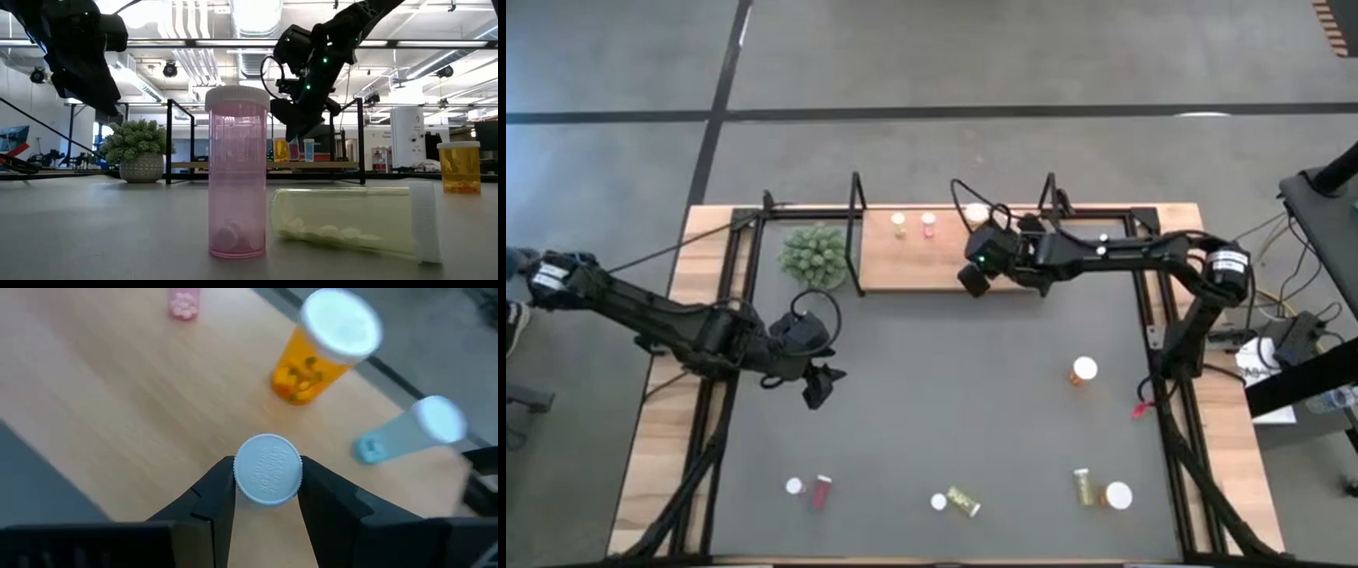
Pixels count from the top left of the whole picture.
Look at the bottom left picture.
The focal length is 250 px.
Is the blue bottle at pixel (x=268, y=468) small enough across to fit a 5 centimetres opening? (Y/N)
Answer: Y.
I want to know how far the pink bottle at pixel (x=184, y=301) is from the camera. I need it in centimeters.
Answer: Close to 19 centimetres.
